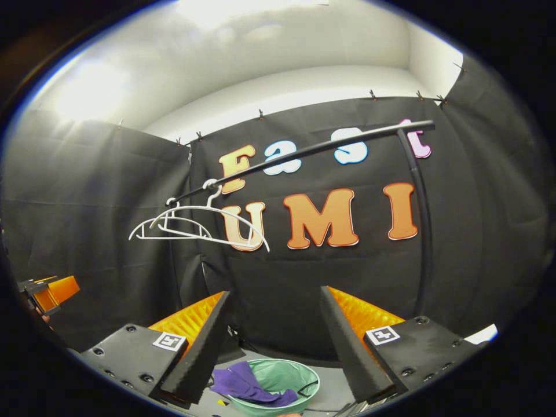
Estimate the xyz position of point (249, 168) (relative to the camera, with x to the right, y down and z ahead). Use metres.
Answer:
(-0.069, -0.112, 0.448)

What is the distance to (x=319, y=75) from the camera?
1.74 m

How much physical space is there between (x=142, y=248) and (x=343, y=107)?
5.447 ft

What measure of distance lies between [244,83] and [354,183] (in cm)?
248.6

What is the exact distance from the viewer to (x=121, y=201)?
854 mm

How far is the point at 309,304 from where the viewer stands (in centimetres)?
92.9

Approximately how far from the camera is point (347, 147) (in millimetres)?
952

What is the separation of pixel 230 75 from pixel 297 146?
6.813 ft

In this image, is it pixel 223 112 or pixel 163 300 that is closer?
pixel 163 300

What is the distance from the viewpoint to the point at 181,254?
3.794 ft

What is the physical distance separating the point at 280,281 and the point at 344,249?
429mm

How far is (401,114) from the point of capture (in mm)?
860

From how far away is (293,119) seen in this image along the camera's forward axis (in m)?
1.14

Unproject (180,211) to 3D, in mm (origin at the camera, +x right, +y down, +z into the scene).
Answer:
(-731, 19, 1258)

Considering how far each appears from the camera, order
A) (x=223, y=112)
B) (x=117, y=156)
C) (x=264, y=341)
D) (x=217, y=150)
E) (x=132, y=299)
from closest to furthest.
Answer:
(x=132, y=299) < (x=117, y=156) < (x=264, y=341) < (x=217, y=150) < (x=223, y=112)

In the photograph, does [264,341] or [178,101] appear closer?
[264,341]

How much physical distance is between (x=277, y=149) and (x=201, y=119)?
5.944 ft

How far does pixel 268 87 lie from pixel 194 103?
1308 mm

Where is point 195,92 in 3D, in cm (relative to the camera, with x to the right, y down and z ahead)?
(-123.5, -204.3, 211.2)

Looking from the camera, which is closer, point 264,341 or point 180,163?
point 264,341

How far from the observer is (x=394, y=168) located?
2.723 feet

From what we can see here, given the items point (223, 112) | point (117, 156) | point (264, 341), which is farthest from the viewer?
point (223, 112)

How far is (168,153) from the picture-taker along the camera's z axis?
1276 mm
